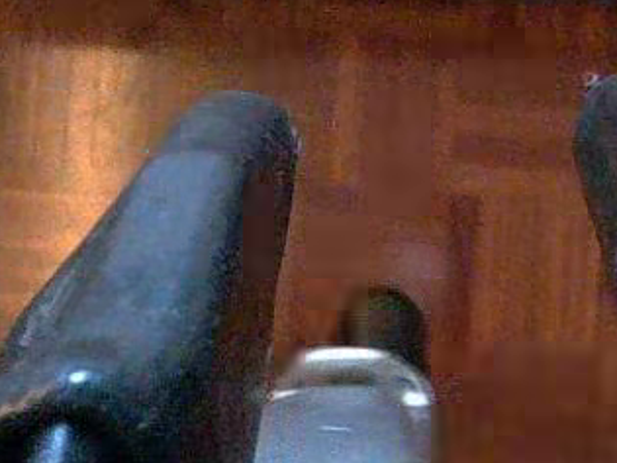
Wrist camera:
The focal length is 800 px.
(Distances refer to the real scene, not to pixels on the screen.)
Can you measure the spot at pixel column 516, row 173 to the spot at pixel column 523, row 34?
About 11.5 cm.
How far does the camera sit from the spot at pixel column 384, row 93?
The camera is 64.7 cm from the spot at pixel column 384, row 93.
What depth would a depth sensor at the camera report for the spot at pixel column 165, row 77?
67.4 cm or so.
